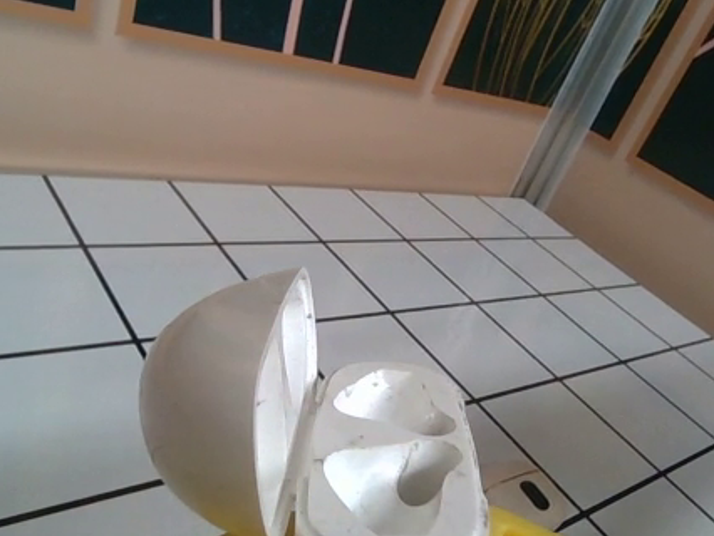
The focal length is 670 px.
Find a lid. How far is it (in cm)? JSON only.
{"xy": [228, 372], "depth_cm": 6.6}
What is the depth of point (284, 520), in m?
0.071
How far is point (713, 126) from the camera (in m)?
0.759
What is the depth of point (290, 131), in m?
0.654
